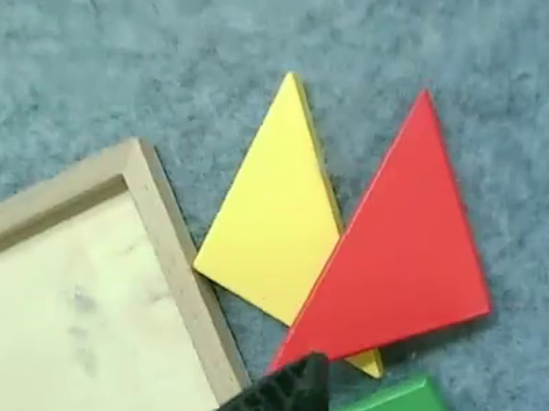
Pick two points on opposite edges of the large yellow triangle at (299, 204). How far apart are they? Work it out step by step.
Physical span ≈ 3.6 cm
Endpoints: (237, 172), (339, 224)
Span in the image = √((339 - 237)² + (224 - 172)²) = 114 px
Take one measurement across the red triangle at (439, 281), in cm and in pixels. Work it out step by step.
Physical span ≈ 4.7 cm
Endpoints: (346, 230), (490, 309)
Span in the image = √((490 - 346)² + (309 - 230)²) = 164 px
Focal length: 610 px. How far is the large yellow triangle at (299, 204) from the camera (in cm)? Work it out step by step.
Depth = focal length · physical span / span in the image = 610 · 3.6 / 114 = 19.3 cm
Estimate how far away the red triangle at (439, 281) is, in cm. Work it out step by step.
Depth = focal length · physical span / span in the image = 610 · 4.7 / 164 = 17.5 cm
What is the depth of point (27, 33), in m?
0.21
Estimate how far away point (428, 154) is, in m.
0.18
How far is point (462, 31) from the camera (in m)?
0.18
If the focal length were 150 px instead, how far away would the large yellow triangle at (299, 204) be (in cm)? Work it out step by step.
Depth = focal length · physical span / span in the image = 150 · 3.6 / 114 = 4.7 cm
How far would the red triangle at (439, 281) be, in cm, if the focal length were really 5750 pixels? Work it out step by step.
Depth = focal length · physical span / span in the image = 5750 · 4.7 / 164 = 164.8 cm
